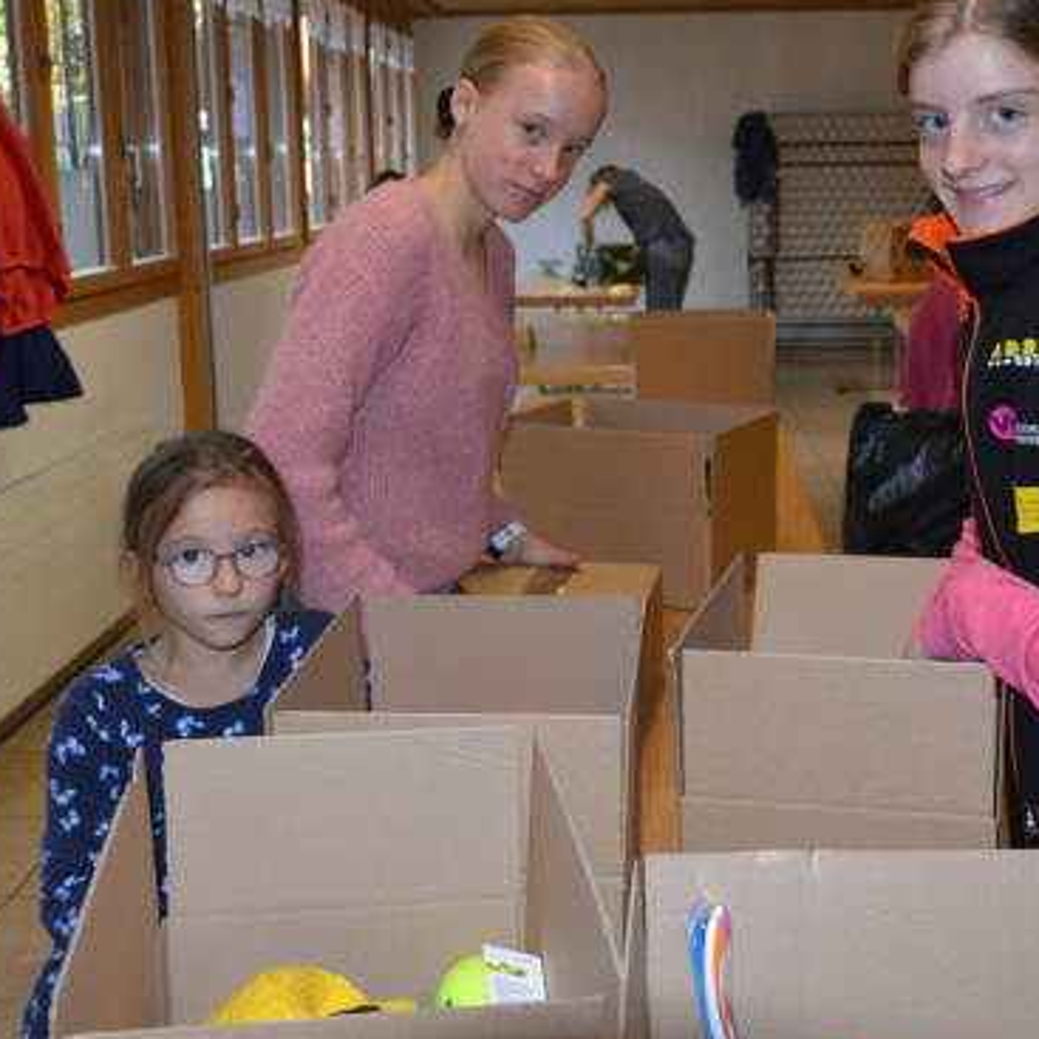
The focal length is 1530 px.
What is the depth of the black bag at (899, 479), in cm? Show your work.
Edges: (908, 408), (908, 557)
Real span ≈ 30.5 cm
Apparent span = 557 - 408 = 149 px
Distance from the camera = focal length * real span / apparent span = 1530 * 30.5 / 149 = 313.2 cm
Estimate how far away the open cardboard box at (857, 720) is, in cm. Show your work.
Edges: (675, 702), (1003, 702)
Real span ≈ 27.1 cm
Apparent span = 1003 - 675 = 328 px
Distance from the camera = focal length * real span / apparent span = 1530 * 27.1 / 328 = 126.4 cm
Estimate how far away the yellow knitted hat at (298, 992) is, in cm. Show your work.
Edges: (206, 1019), (415, 1003)
Real span ≈ 14.0 cm
Apparent span = sqrt((415 - 206)^2 + (1019 - 1003)^2) = 210 px
Distance from the camera = focal length * real span / apparent span = 1530 * 14.0 / 210 = 102.0 cm
